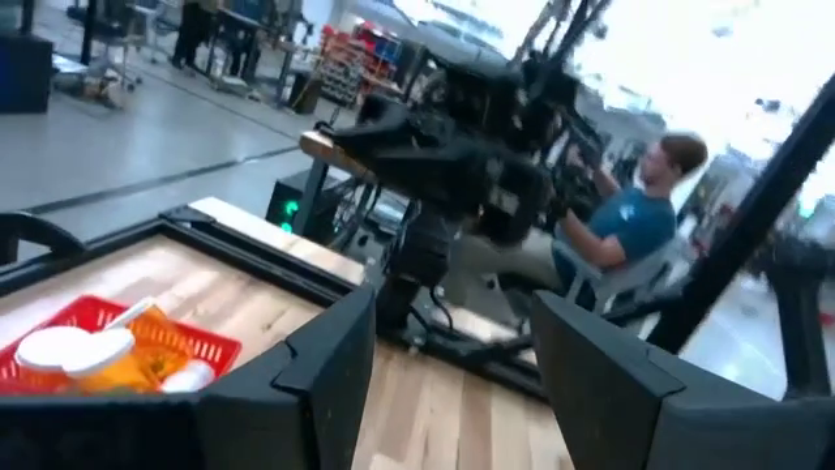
To push the basket at [88, 313] off the nearer of the photo's left and right edges, which side of it do I poke, right or left? right
Is the left half of the image free of the pill bottle at [102, 367]? no
